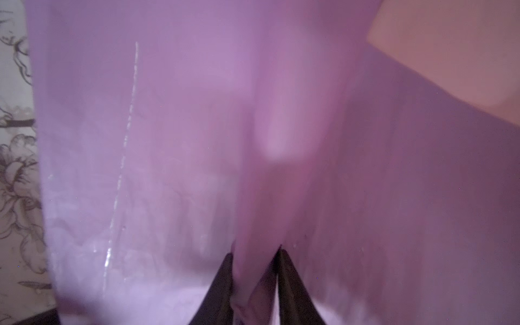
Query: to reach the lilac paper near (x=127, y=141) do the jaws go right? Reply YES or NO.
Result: NO
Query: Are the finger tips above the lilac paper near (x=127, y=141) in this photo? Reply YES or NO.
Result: NO
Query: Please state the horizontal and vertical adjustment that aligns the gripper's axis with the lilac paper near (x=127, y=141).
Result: left by 57 mm and up by 56 mm
